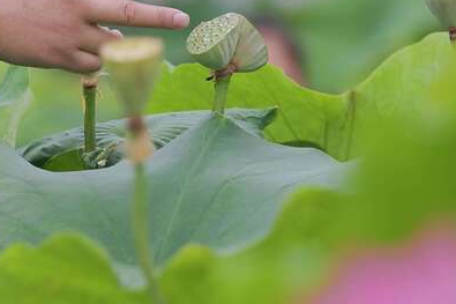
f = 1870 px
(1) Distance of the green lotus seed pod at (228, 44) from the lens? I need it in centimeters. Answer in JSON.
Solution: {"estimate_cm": 173.5}
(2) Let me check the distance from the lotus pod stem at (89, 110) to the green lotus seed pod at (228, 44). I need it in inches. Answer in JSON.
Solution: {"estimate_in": 7.0}
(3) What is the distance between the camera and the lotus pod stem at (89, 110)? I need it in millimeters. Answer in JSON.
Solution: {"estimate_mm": 1834}
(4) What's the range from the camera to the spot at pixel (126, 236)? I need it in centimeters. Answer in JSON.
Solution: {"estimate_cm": 161.0}
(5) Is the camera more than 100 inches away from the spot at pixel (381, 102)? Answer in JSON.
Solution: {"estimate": false}
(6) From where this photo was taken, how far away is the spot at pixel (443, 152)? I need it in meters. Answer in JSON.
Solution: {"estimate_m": 1.116}
